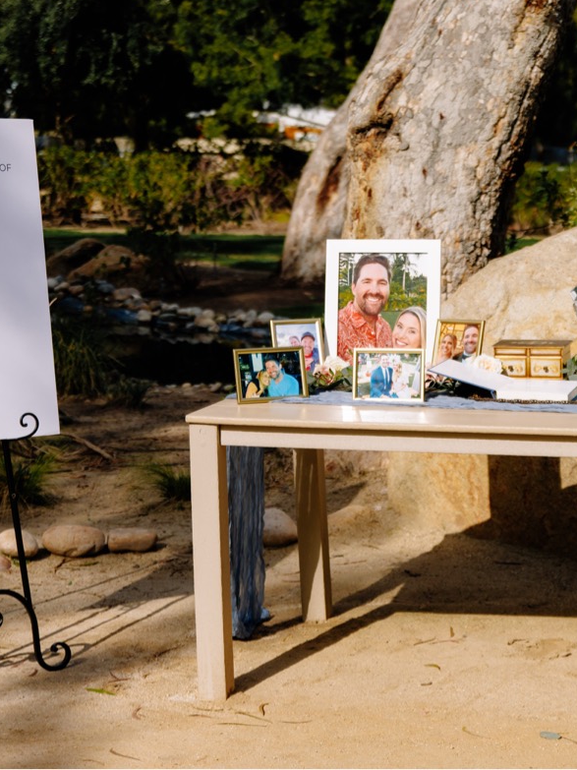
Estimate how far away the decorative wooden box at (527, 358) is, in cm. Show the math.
Endpoints: (494, 356), (569, 356)
Physical span ≈ 25.3 cm
Span in the image = 569 - 494 = 75 px
Focal length ≈ 1290 px
Distance from the camera = focal length · physical span / span in the image = 1290 · 25.3 / 75 = 435.2 cm
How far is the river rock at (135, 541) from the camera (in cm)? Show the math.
Endpoints: (106, 540), (158, 539)
Physical span ≈ 23.5 cm
Span in the image = √((158 - 106)² + (540 - 539)²) = 52 px
Distance from the camera = focal length · physical span / span in the image = 1290 · 23.5 / 52 = 583.0 cm
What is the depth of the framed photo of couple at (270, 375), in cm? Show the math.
Endpoints: (235, 376), (306, 376)
Physical span ≈ 24.2 cm
Span in the image = 306 - 235 = 71 px
Distance from the camera = focal length · physical span / span in the image = 1290 · 24.2 / 71 = 439.7 cm
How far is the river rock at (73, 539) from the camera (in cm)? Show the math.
Endpoints: (41, 541), (106, 541)
Physical span ≈ 29.1 cm
Span in the image = 106 - 41 = 65 px
Distance from the camera = focal length · physical span / span in the image = 1290 · 29.1 / 65 = 577.5 cm
